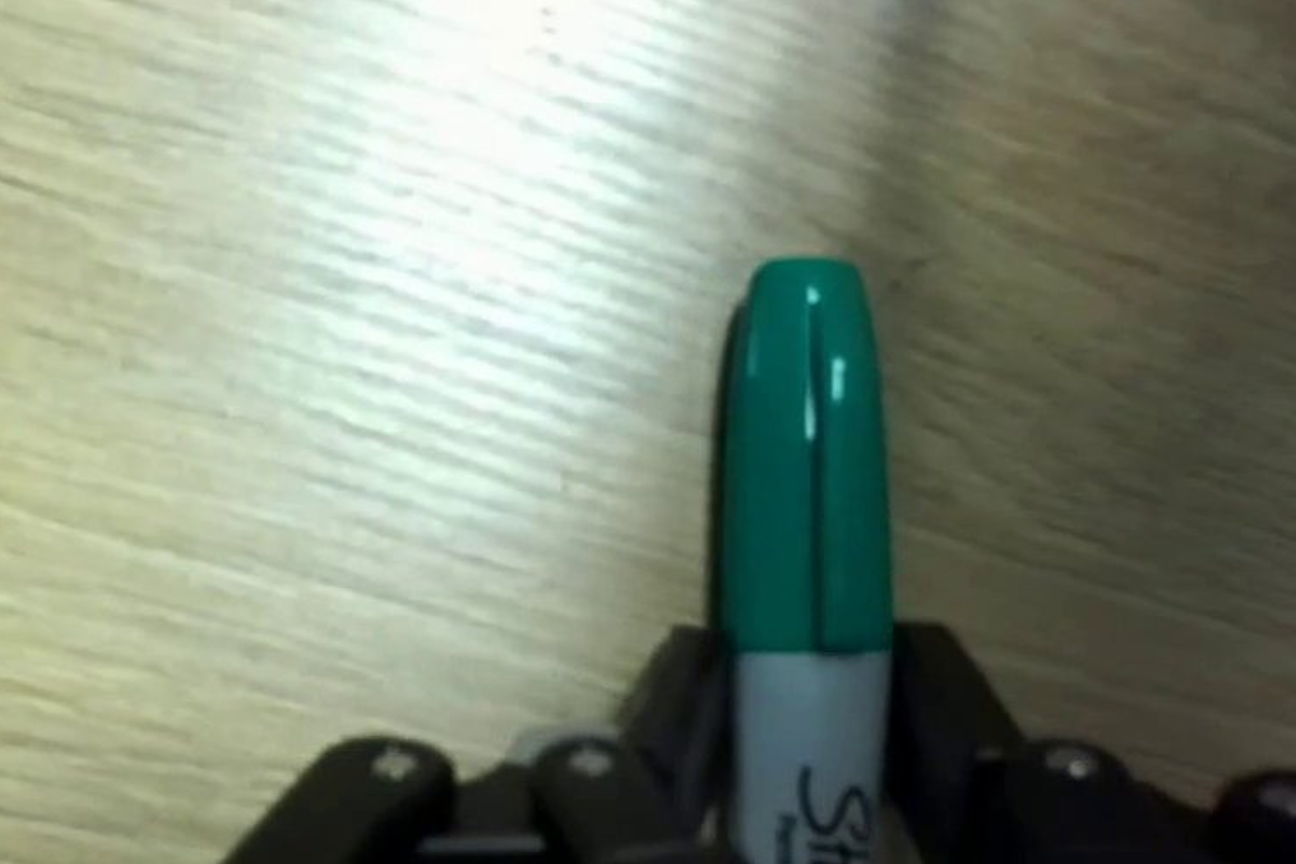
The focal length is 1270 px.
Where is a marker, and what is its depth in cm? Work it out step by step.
Position in the image: (805, 599)
Edges: (719, 615), (890, 615)
Apparent size = 890 − 719 = 171 px
True size ≈ 2.2 cm
Distance = focal length × true size ÷ apparent size = 1270 × 2.2 ÷ 171 = 16.3 cm
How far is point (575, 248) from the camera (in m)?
0.179
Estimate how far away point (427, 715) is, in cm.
17.6
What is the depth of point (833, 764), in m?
0.159
